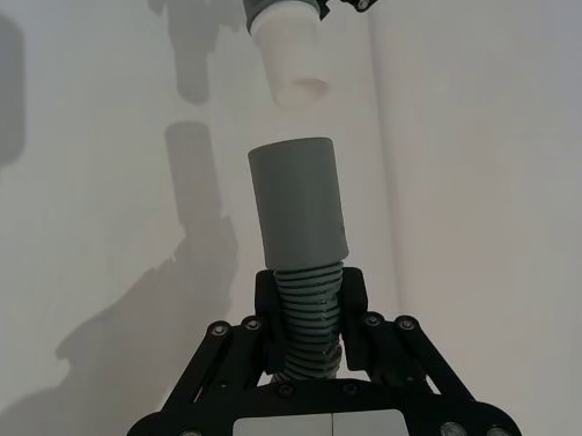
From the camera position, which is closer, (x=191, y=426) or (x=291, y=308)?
(x=191, y=426)

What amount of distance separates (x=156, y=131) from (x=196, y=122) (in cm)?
2.4

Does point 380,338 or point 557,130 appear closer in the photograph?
point 380,338

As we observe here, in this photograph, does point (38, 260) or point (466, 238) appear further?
point (466, 238)

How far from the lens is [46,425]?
0.402ft

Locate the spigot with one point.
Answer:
(292, 61)

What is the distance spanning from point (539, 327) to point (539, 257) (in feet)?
0.217

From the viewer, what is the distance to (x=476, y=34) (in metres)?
0.439

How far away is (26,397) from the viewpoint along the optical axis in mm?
119

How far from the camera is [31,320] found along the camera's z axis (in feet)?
0.415

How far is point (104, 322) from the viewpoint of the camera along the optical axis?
149 mm

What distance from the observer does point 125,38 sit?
17.9 centimetres

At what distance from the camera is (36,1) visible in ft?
0.510

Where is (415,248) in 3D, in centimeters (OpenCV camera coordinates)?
(12.8, 3.1, 46.6)

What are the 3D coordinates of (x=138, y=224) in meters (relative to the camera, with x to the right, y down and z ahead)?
(-0.058, 0.003, 0.174)

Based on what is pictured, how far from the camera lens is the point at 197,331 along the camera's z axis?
0.187m

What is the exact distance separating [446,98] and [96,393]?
415mm

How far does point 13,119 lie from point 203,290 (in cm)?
9.6
